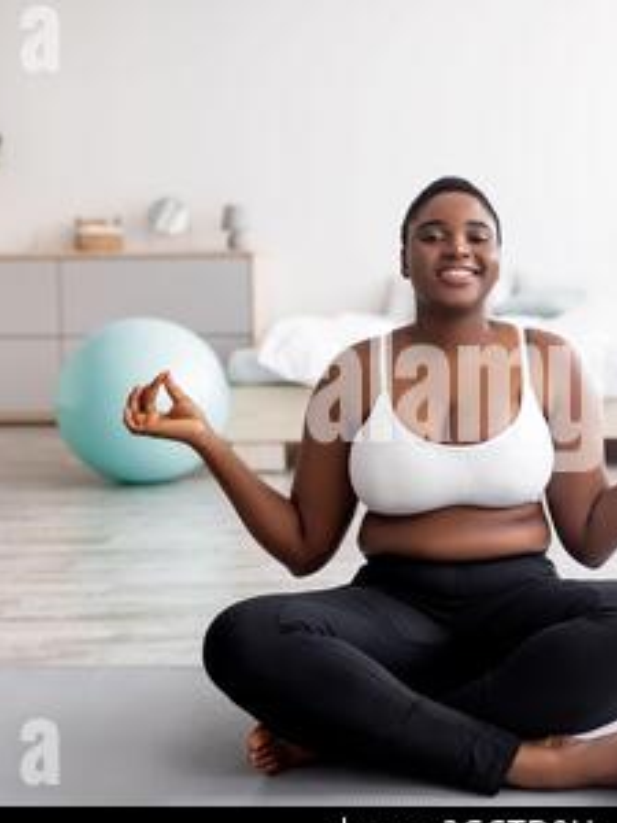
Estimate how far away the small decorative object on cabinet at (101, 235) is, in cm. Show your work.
Opposite edges: (73, 235), (124, 235)
Actual span ≈ 19.2 cm
Span in the image = 124 - 73 = 51 px
Focal length ≈ 1520 px
Distance from the camera = focal length × actual span / span in the image = 1520 × 19.2 / 51 = 572.2 cm
